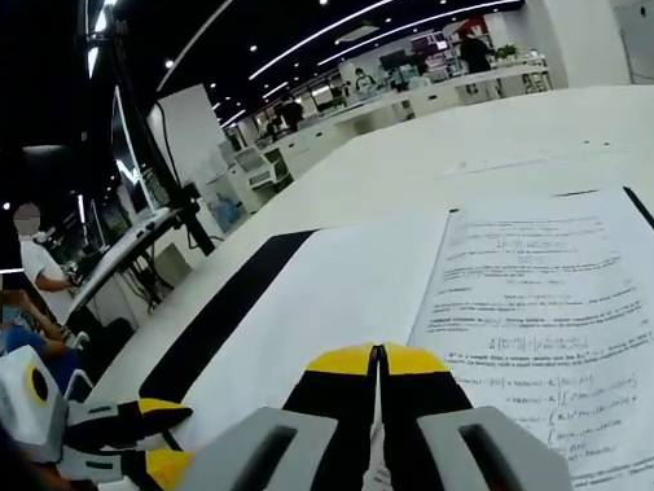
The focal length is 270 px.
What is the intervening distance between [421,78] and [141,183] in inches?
128.82

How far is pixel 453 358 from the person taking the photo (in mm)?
124

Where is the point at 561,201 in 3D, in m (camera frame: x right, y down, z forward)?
(0.199, -0.036, 0.169)

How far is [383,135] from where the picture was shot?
79.9 cm

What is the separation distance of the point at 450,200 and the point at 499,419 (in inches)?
10.71

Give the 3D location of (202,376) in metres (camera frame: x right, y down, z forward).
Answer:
(-0.121, 0.122, 0.218)

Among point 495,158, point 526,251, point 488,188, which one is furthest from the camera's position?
point 495,158

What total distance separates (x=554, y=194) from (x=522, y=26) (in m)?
6.715

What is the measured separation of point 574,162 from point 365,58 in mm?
6549

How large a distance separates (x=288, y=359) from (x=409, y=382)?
0.132 metres

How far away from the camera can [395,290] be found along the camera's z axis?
0.637 ft

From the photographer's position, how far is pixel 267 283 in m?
0.319

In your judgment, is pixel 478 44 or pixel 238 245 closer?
pixel 238 245

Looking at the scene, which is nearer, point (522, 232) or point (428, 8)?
point (522, 232)

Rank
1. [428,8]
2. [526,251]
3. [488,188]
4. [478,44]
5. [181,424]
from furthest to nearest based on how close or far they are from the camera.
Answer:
[428,8]
[478,44]
[488,188]
[181,424]
[526,251]

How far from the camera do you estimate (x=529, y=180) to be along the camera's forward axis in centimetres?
23.6

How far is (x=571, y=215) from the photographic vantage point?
5.89 inches

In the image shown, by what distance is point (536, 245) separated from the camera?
0.151 meters

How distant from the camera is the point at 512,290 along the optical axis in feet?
0.446

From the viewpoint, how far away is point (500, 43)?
3802 millimetres

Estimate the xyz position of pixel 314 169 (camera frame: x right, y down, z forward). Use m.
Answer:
(-0.042, -0.224, 0.787)

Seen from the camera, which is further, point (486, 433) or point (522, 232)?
point (522, 232)

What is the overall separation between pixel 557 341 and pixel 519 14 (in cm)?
694.5
